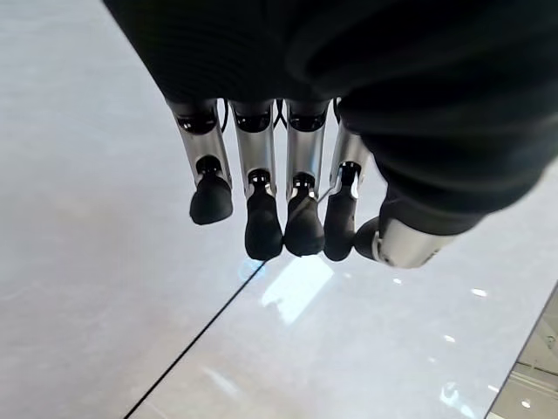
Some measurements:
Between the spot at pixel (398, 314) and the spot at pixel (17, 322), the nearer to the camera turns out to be the spot at pixel (17, 322).
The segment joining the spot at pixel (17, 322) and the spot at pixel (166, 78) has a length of 0.527 metres.
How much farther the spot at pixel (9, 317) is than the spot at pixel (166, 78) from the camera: 0.328 metres.
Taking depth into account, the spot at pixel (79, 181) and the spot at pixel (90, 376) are 0.310 metres apart.
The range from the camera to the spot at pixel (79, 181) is 0.447 metres.
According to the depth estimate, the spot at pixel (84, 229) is 0.443 metres from the camera.
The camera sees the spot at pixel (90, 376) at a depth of 0.426 metres.
